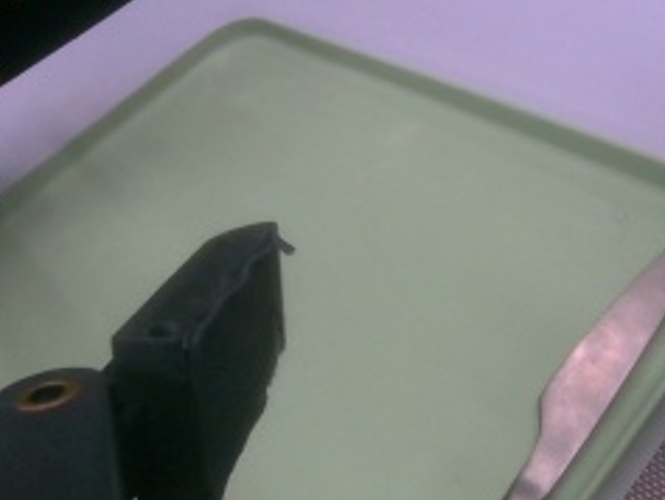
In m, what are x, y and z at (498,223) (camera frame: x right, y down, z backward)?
(0.070, -0.011, -0.252)

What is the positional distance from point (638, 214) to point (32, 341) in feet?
0.95

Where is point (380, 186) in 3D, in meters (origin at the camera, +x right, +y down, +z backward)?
(0.024, -0.031, -0.293)

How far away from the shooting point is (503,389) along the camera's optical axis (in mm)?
211

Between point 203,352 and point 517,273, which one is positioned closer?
point 203,352

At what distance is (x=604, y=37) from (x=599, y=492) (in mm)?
226

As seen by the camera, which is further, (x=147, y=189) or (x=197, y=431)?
(x=147, y=189)

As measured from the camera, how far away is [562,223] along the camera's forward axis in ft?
0.78

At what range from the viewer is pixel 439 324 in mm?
237

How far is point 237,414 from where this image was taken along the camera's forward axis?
8.3 cm

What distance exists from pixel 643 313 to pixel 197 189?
0.788ft

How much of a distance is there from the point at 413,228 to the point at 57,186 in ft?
0.81

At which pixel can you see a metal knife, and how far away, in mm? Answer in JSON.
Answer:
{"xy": [587, 389], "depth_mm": 193}

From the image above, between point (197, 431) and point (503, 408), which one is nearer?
point (197, 431)

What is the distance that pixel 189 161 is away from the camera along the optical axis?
1.204 feet

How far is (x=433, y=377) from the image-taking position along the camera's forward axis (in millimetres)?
225

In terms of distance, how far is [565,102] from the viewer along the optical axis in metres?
0.28

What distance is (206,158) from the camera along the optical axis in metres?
0.36
